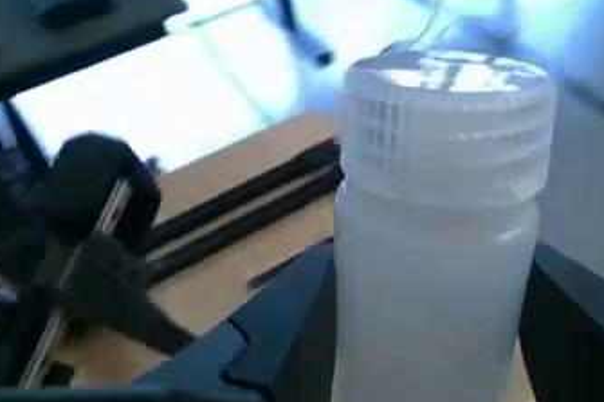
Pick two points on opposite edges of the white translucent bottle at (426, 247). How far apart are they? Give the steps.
True span ≈ 3.0 cm
Opposite edges: (336, 241), (530, 256)
Span in the image = √((530 - 336)² + (256 - 241)²) = 195 px
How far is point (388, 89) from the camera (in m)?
0.078
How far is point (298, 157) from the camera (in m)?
0.827
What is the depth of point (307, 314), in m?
0.076
